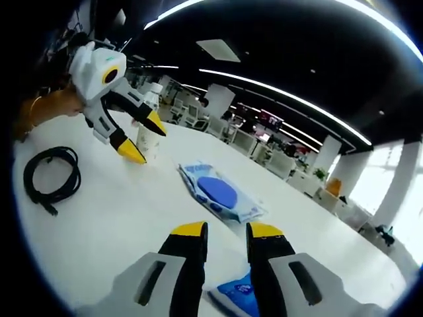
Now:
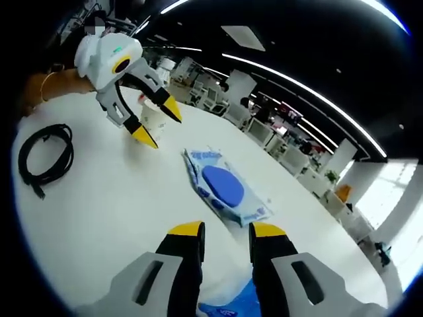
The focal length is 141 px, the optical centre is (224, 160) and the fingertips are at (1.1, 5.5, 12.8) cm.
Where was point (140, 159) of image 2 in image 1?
[140, 176]
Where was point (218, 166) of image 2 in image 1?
[211, 176]
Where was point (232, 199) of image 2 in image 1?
[229, 202]
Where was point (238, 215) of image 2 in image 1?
[236, 213]
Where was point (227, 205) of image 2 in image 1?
[225, 207]
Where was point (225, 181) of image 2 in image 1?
[219, 188]
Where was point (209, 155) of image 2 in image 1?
[201, 167]
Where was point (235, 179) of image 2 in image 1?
[228, 185]
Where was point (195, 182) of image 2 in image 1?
[193, 191]
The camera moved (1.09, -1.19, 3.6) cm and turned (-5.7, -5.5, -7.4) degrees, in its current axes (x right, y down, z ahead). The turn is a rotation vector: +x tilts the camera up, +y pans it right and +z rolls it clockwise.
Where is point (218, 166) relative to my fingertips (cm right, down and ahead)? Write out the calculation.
In image 1: (211, 176)
Lens distortion: small
Corrected for the turn = (211, 176) rotated by (5.7, 5.5, 7.4) degrees = (224, 161)
Shift in x = 224 − 218 = 6 px, too small to triangulate
Depth ≈ 33.5 cm
Right of the camera = (x − centre x) × depth ÷ focal length = (218 − 224) × 33.5 ÷ 141 = -1.4 cm
Down from the camera = (y − centre y) × depth ÷ focal length = (166 − 160) × 33.5 ÷ 141 = 1.4 cm
Offset = (right, down, depth) − fingertips = (-1.4, 1.4, 33.5) − (1.1, 5.5, 12.8) = (-2.5, -4.1, 20.7) cm
Is that point where the fingertips would close? no
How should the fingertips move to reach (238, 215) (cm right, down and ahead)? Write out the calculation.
In image 1: (236, 213)
Lens distortion: small
Corrected for the turn = (236, 213) rotated by (5.7, 5.5, 7.4) degrees = (243, 200)
Shift in y = 200 − 215 = -15 px
Pixels from centre = 200 − 160 = 40 px
Depth = (focal length × move down − pixels from centre × move ahead) ÷ shift = (141 × (-1.19) − 40 × 3.6) ÷ (-15) = (-167.79 − 144) ÷ (-15) = -311.79 ÷ (-15) = 20.8 cm
Right of the camera ≈ 2.2 cm
Down from the camera ≈ 8.6 cm
Offset = (right, down, depth) − fingertips = (2.2, 8.6, 20.8) − (1.1, 5.5, 12.8) = (1.1, 3.1, 8.0) cm
Is that point where the fingertips would close? no
